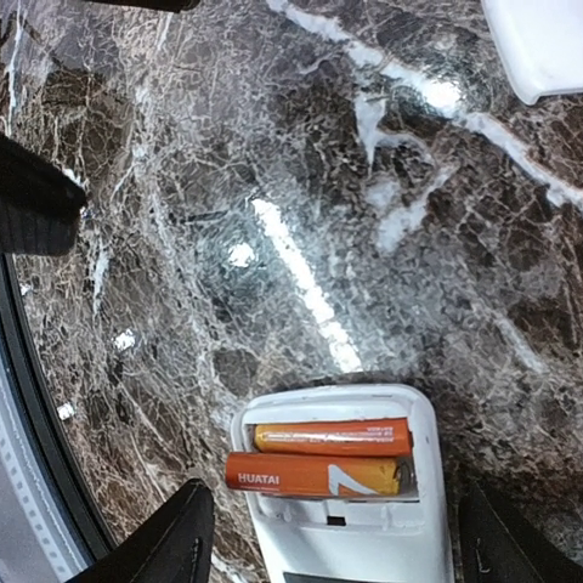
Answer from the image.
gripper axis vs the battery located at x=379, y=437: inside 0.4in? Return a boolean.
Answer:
false
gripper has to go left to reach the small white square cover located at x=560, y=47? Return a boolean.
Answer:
false
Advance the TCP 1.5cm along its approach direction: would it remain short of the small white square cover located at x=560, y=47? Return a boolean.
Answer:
true
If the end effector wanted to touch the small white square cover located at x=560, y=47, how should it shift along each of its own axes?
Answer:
right 2.0in; up 4.2in; forward 1.2in
